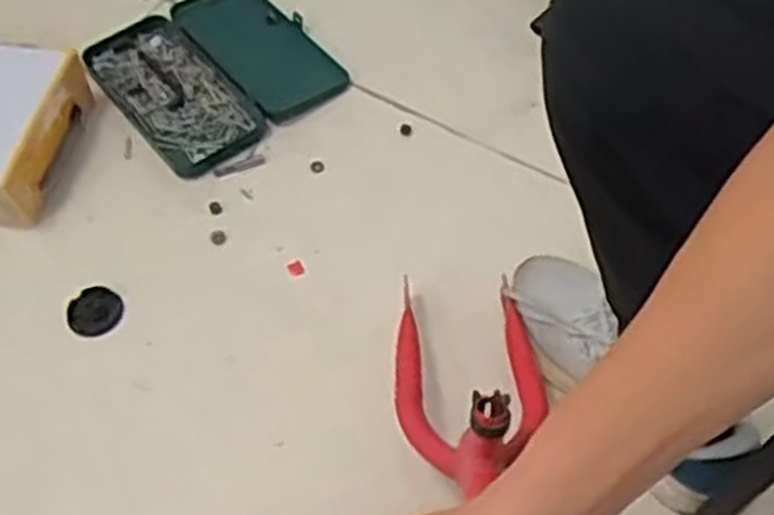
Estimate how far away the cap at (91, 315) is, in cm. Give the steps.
Edges: (66, 312), (124, 312)
Actual size ≈ 6.0 cm
Size in the image = 124 − 66 = 58 px
Focal length ≈ 930 px
Distance from the camera = focal length × actual size / size in the image = 930 × 6.0 / 58 = 96.2 cm
